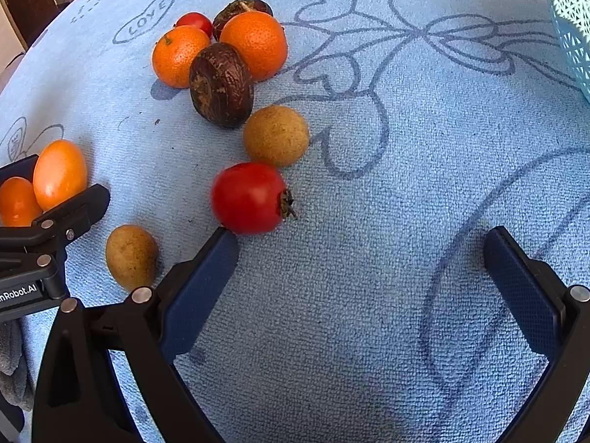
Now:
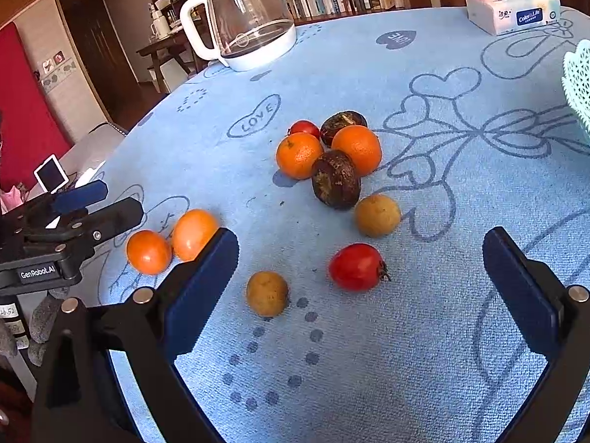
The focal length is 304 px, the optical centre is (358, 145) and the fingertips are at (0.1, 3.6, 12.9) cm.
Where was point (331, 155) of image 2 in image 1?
[213, 49]
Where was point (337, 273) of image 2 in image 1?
[217, 219]
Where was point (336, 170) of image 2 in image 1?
[218, 71]
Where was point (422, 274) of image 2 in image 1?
[341, 229]
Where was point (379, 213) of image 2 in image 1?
[277, 134]
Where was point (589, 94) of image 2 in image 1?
[564, 14]
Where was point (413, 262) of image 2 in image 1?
[327, 210]
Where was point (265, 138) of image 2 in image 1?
[151, 40]
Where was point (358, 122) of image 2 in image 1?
[259, 10]
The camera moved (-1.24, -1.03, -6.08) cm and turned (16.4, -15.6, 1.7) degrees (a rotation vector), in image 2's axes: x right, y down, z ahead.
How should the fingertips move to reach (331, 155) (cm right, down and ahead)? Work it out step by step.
In image 1: (213, 49)
Lens distortion: too large to triangulate
Depth by eye ~ 20.4 cm
Right of the camera = (x - centre x) * depth / focal length = (331 - 358) * 20.4 / 304 = -1.8 cm
Down from the camera = (y - centre y) * depth / focal length = (155 - 145) * 20.4 / 304 = 0.7 cm
Offset = (right, down, depth) - fingertips = (-1.8, 0.7, 20.4) - (0.1, 3.6, 12.9) = (-1.9, -2.9, 7.5) cm
If I closed now, would that point be between the fingertips? no
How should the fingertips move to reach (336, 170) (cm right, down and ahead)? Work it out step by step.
In image 1: (218, 71)
Lens distortion: too large to triangulate
Depth by eye ~ 19.7 cm
Right of the camera = (x - centre x) * depth / focal length = (336 - 358) * 19.7 / 304 = -1.4 cm
Down from the camera = (y - centre y) * depth / focal length = (170 - 145) * 19.7 / 304 = 1.6 cm
Offset = (right, down, depth) - fingertips = (-1.4, 1.6, 19.7) - (0.1, 3.6, 12.9) = (-1.5, -2.0, 6.8) cm
If I closed now, would that point be between the fingertips? no
